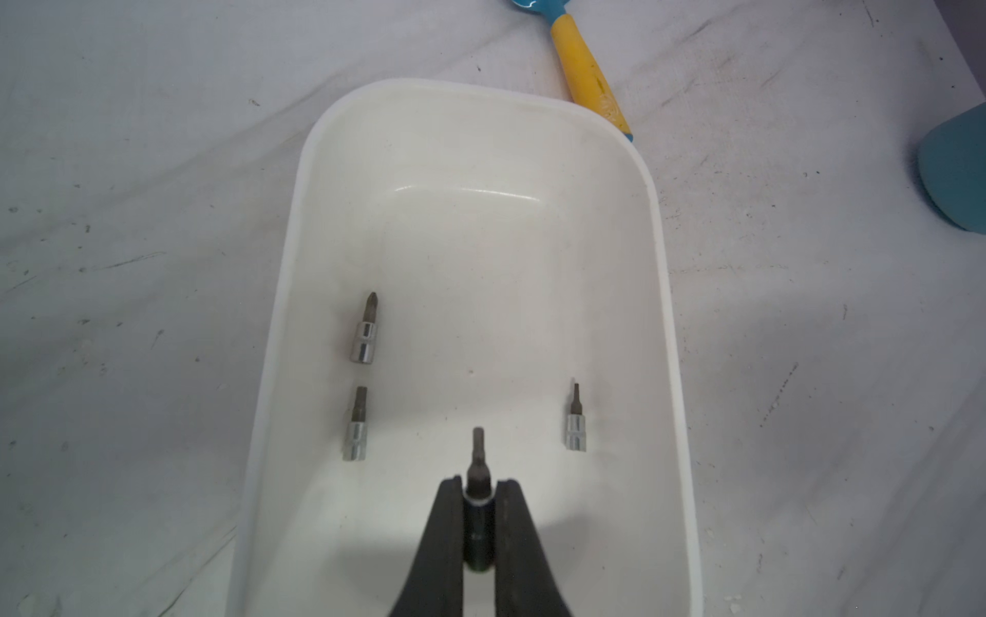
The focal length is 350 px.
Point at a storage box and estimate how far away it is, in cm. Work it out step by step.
Position in the image: (663, 298)
Endpoints: (266, 347), (677, 347)
Apparent size = 677 − 266 = 411 px
Physical size ≈ 16.5 cm
Depth = focal length × physical size / apparent size = 350 × 16.5 / 411 = 14.1 cm
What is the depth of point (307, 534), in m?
0.153
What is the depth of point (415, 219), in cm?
21.3
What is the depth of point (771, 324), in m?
0.242
